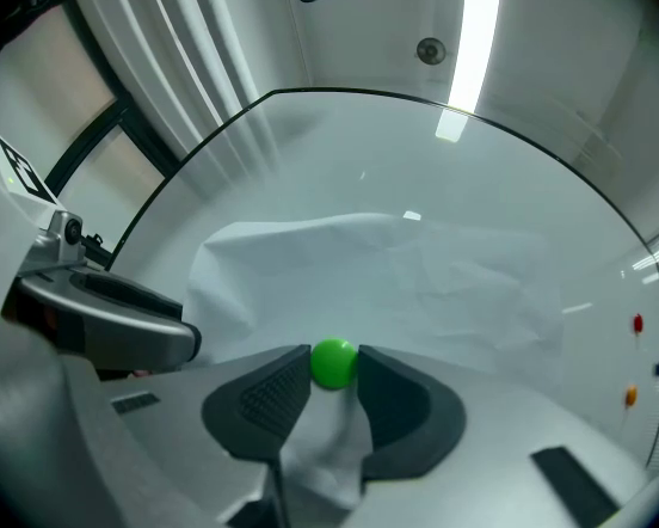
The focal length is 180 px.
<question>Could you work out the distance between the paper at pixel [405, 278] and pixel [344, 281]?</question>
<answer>1.6 in.</answer>
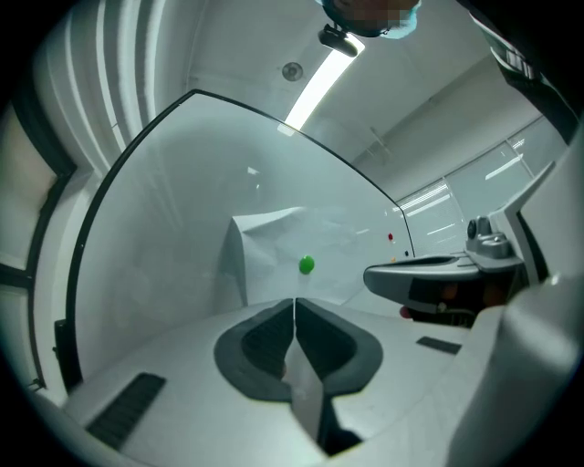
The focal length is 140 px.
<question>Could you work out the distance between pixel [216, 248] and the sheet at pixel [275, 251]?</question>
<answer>3.4 in.</answer>
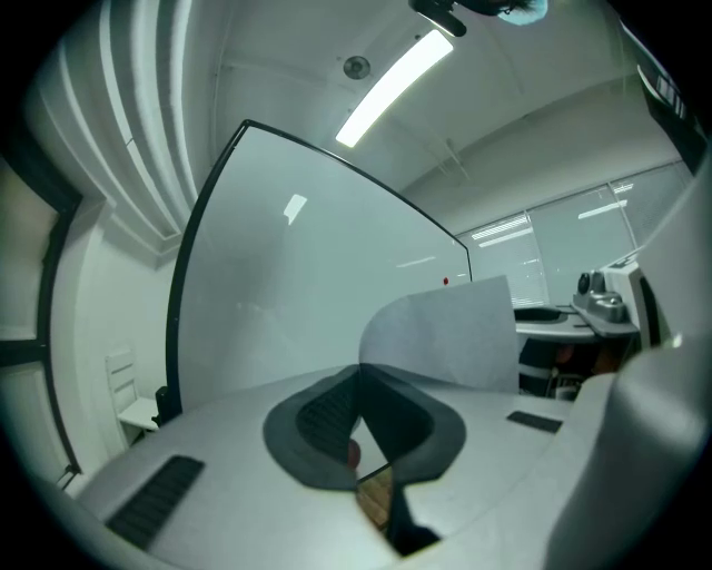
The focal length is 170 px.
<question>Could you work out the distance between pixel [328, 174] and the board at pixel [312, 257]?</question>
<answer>9.3 in.</answer>
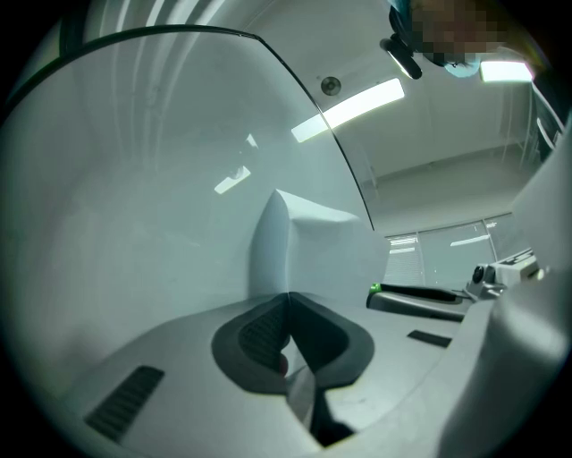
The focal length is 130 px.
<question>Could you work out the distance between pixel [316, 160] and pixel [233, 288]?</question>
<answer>8.2 in.</answer>
